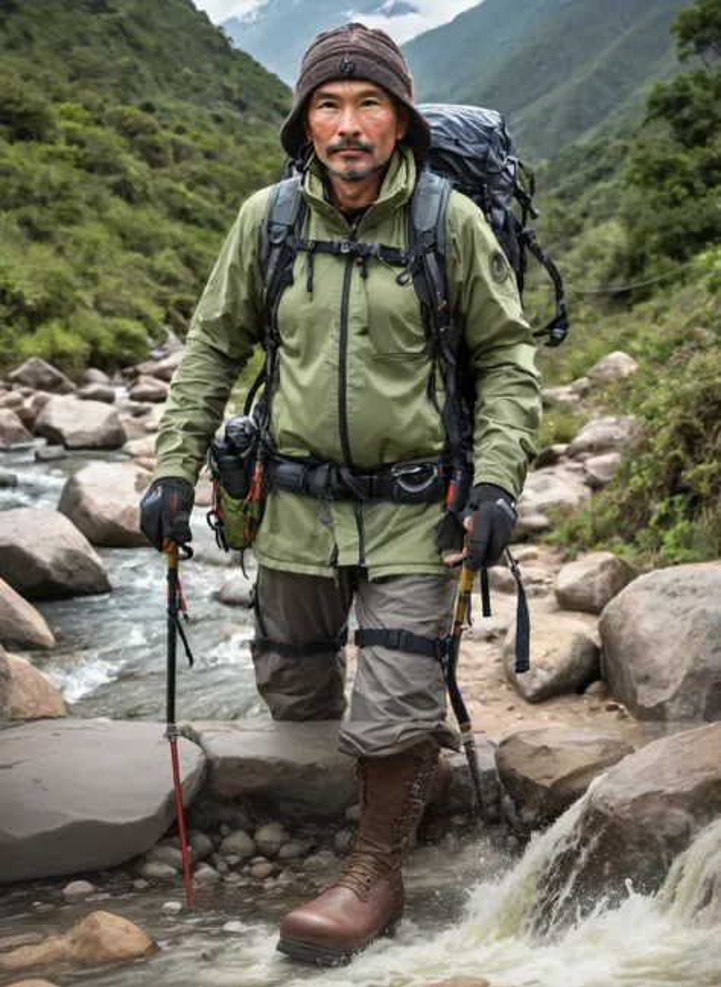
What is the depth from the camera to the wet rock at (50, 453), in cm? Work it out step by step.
Edges: (33, 454), (67, 452)
Physical span parallel to the image plane: about 38.6 cm
Span in the image = sqrt((67 - 33)^2 + (454 - 452)^2) = 34 px
Focal length: about 1150 px
Depth = focal length * physical span / span in the image = 1150 * 38.6 / 34 = 1305.6 cm
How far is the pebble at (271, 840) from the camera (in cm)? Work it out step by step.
Edges: (282, 826), (258, 851)
Physical span parallel to the image plane: about 11.5 cm
Span in the image = sqrt((282 - 258)^2 + (851 - 826)^2) = 35 px
Depth = focal length * physical span / span in the image = 1150 * 11.5 / 35 = 377.9 cm
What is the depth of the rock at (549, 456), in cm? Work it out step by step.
Edges: (534, 468), (568, 445)
Physical span parallel to the image plane: about 38.1 cm
Span in the image = sqrt((568 - 534)^2 + (468 - 445)^2) = 41 px
Depth = focal length * physical span / span in the image = 1150 * 38.1 / 41 = 1068.7 cm
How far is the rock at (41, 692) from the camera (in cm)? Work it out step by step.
Edges: (15, 655), (15, 722)
Physical span parallel to the image plane: about 28.0 cm
Span in the image = 722 - 655 = 67 px
Depth = focal length * physical span / span in the image = 1150 * 28.0 / 67 = 480.6 cm
